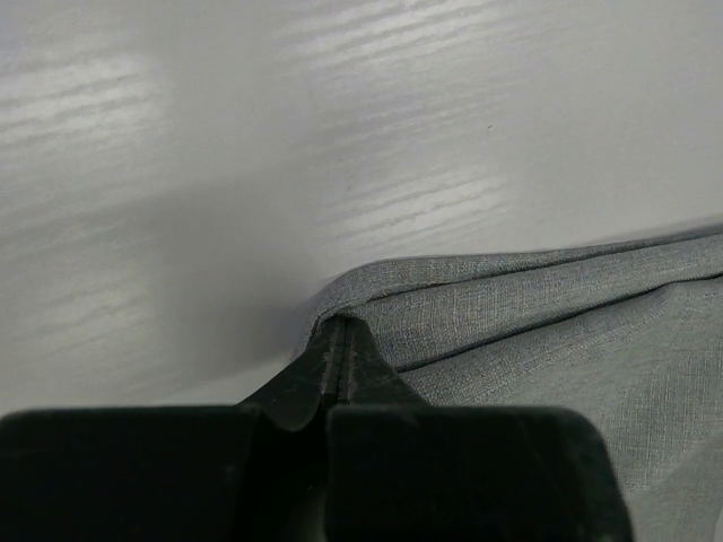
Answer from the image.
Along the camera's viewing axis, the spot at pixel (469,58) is 5 in out.
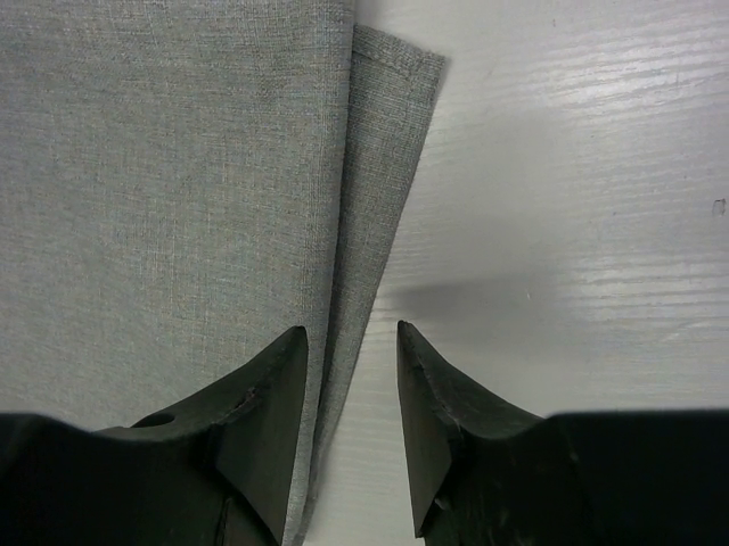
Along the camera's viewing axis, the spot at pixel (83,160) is 8 in out.
